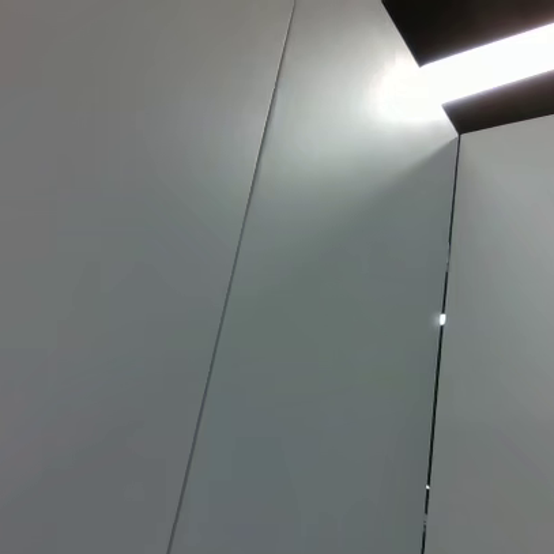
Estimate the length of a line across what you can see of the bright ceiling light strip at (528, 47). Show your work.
Physical size ≈ 14.8 cm
Endpoints: (524, 33), (537, 73)
Apparent size = √((537 − 524)² + (73 − 33)²) = 42 px
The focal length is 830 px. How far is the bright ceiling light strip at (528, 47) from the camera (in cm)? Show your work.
Depth = focal length × physical size ÷ apparent size = 830 × 14.8 ÷ 42 = 292.5 cm
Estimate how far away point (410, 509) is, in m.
0.935
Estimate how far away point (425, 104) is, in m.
1.077
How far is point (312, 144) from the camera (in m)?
0.821
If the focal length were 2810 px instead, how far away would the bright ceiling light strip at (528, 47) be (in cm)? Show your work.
Depth = focal length × physical size ÷ apparent size = 2810 × 14.8 ÷ 42 = 990.2 cm
